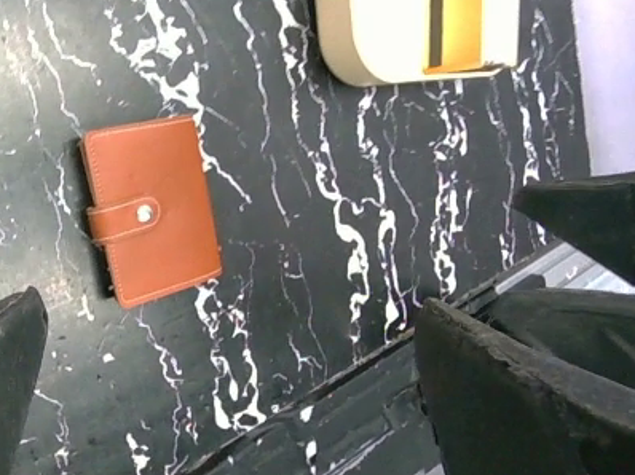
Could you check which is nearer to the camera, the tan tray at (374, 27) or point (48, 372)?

Point (48, 372)

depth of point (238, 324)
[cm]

Around 43.3 cm

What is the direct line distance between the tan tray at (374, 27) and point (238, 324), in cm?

Around 25.3 cm

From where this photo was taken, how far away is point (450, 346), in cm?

Around 13.0 cm

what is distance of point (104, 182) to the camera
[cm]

Around 33.9 cm

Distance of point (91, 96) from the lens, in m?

Around 0.348 m

